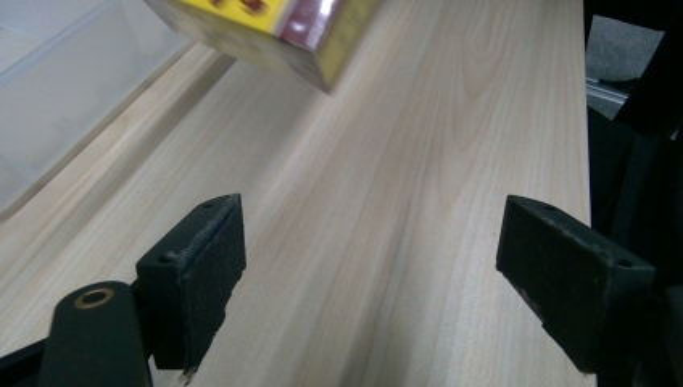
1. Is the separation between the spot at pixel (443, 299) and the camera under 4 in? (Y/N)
N
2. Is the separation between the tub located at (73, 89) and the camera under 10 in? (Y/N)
Y
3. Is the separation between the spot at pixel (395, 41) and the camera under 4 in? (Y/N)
N
